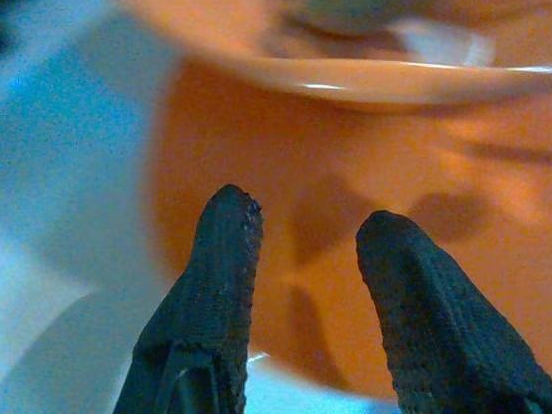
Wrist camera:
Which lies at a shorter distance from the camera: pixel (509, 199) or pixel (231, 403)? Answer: pixel (231, 403)
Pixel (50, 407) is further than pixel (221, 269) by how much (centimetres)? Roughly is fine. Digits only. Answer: 5
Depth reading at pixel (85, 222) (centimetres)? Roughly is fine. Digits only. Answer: 16
